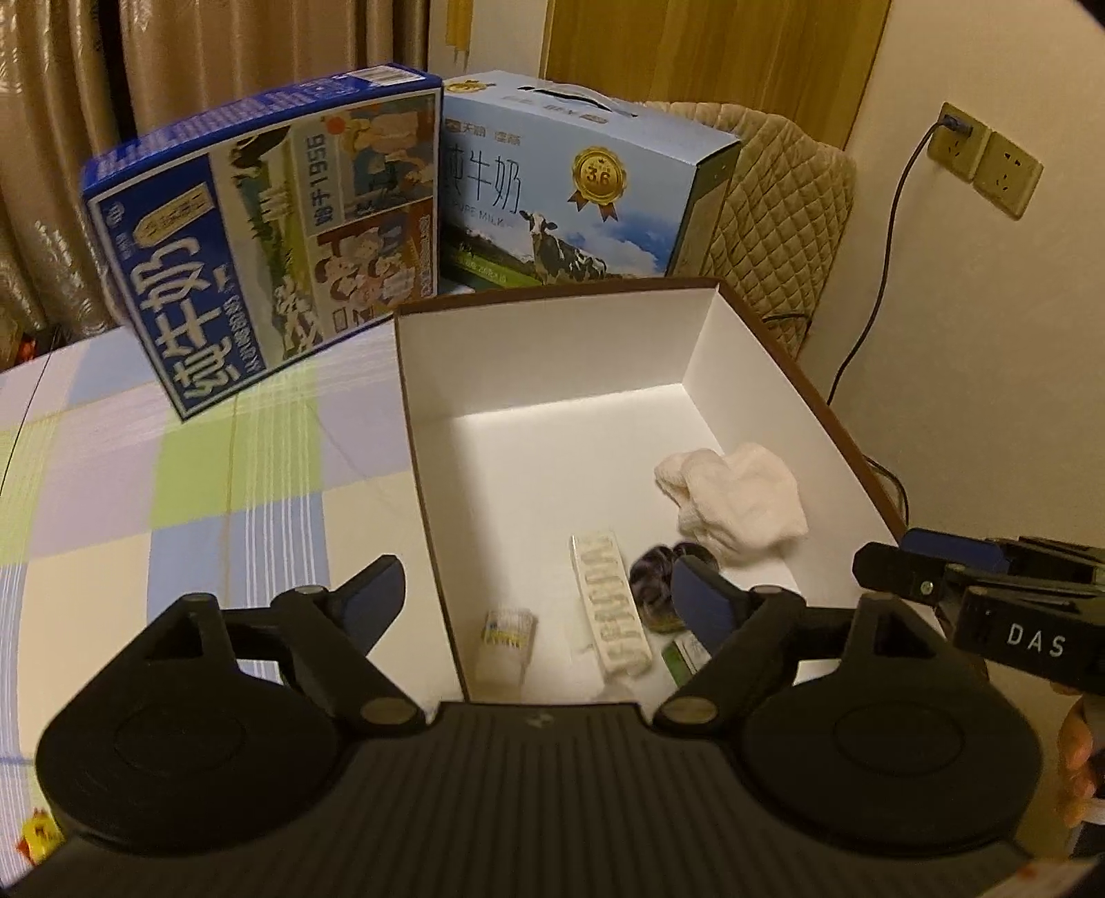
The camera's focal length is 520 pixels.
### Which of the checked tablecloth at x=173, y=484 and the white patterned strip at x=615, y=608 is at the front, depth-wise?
white patterned strip

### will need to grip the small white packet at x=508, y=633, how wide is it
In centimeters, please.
2.9

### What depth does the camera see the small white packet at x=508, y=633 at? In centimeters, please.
27.5

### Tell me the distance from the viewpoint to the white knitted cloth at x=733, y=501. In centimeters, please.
31.0

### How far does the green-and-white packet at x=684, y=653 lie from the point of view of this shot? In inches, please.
10.7

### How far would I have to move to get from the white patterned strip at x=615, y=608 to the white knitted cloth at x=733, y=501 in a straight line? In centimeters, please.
10.4

